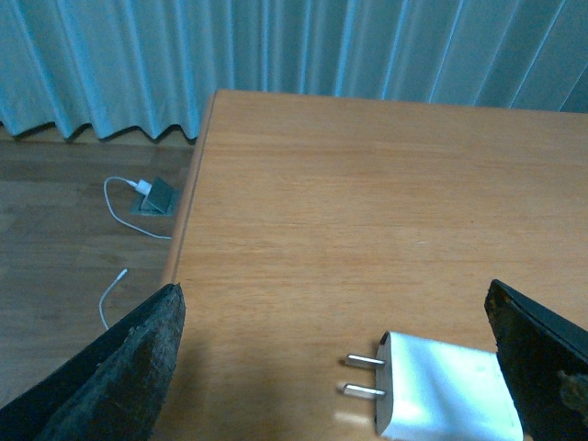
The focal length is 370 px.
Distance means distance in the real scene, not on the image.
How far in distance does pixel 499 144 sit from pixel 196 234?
317 mm

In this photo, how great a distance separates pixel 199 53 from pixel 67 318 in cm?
81.3

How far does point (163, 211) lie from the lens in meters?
1.007

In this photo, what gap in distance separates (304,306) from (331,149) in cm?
17.4

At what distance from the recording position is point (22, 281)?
80.6 cm

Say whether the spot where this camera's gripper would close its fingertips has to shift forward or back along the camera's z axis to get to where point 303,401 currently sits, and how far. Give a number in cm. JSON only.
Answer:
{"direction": "forward", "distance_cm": 5.0}

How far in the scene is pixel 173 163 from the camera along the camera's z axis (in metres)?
1.195

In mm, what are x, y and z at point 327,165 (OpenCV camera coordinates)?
(28, -49, 300)

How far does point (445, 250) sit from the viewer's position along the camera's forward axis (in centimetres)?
23.2

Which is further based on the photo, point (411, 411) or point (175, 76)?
point (175, 76)

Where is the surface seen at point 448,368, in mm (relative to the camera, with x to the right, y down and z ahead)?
(63, 58, 147)

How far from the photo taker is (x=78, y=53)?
1031mm

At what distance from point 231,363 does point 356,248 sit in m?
0.103

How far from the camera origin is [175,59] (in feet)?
3.590

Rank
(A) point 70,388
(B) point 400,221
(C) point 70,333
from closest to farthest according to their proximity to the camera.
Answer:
(A) point 70,388 → (B) point 400,221 → (C) point 70,333

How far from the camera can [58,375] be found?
0.067m

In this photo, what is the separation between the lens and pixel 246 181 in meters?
0.271

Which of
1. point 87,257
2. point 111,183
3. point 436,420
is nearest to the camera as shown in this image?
point 436,420

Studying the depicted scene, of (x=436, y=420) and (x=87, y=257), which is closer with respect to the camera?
(x=436, y=420)

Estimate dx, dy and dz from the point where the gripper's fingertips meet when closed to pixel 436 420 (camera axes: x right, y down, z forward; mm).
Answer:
(43, 50, 31)

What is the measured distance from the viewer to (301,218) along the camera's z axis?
0.243 m

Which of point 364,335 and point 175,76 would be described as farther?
point 175,76

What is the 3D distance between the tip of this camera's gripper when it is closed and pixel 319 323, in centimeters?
8.4

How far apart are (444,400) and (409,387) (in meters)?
0.013

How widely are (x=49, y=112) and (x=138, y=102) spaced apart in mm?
297

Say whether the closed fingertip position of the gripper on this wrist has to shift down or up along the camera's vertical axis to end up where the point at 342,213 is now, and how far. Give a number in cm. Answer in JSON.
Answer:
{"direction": "up", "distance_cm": 3.0}

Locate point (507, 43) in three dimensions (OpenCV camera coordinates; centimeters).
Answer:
(60.6, -51.5, 102.8)
